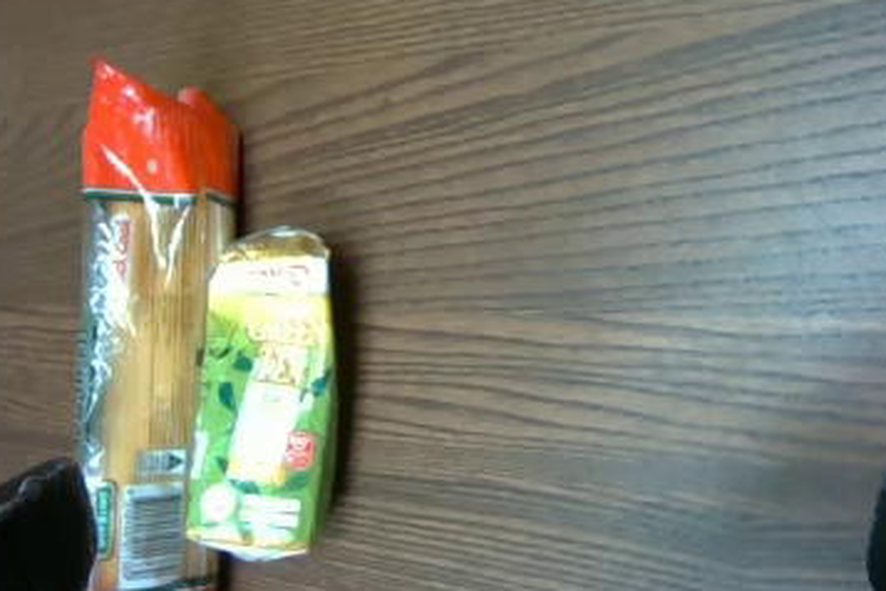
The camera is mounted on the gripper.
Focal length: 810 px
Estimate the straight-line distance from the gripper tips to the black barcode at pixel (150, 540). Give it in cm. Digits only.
31.4
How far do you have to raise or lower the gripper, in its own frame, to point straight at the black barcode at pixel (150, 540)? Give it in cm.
down by 20.7
